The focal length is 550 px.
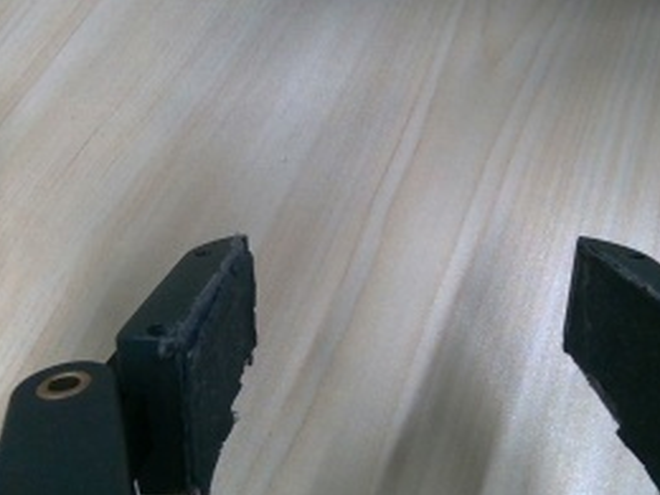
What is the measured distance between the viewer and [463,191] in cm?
14.8

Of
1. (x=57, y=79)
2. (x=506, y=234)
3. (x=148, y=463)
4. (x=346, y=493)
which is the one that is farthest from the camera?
(x=57, y=79)

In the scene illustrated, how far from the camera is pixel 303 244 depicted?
0.473 ft

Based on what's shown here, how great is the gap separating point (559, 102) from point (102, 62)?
0.448 feet

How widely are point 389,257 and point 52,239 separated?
88mm

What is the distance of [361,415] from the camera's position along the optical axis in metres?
0.128

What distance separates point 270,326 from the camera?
13.7cm

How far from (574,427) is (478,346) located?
0.094 feet

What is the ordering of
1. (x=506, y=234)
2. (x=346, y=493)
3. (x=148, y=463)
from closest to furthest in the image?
(x=148, y=463) < (x=346, y=493) < (x=506, y=234)

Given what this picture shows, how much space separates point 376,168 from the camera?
0.497 ft

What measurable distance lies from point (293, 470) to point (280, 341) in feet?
0.097

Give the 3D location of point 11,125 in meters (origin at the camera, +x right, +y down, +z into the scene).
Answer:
(-0.090, -0.035, 0.160)

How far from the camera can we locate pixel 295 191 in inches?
5.89

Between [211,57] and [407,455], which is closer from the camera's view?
[407,455]

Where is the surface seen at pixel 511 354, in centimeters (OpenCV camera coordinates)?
(4.5, 2.6, 13.2)

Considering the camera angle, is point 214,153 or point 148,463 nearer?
point 148,463

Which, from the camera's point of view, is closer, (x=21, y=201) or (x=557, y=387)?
(x=557, y=387)

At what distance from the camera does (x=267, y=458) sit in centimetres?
12.6

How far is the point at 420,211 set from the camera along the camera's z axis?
146 millimetres

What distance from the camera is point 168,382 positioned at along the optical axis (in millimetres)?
68

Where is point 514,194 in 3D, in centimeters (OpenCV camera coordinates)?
(5.1, -1.5, 14.8)

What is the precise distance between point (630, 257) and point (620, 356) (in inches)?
0.64

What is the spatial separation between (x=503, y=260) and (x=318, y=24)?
9.2 centimetres
